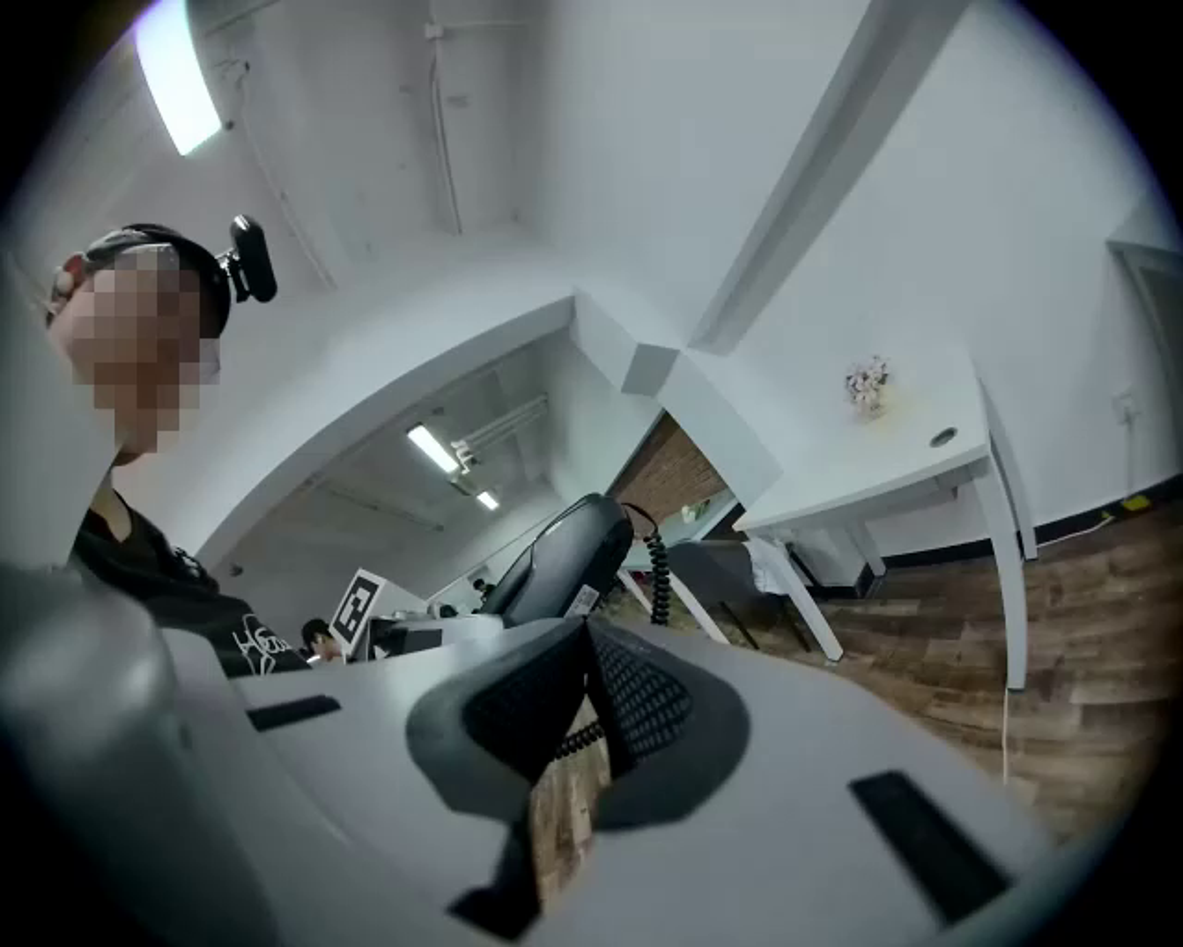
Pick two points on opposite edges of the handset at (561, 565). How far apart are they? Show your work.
True span ≈ 5.3 cm
Edge pixels: (534, 542), (596, 596)
Apparent span = sqrt((596 - 534)^2 + (596 - 542)^2) = 82 px
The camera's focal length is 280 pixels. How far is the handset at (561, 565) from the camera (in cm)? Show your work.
Distance from the camera = focal length * true span / apparent span = 280 * 5.3 / 82 = 18.1 cm
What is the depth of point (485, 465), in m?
4.245
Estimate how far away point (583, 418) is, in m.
2.896
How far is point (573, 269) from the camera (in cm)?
143.4
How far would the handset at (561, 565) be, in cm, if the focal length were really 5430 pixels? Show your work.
Distance from the camera = focal length * true span / apparent span = 5430 * 5.3 / 82 = 351.0 cm
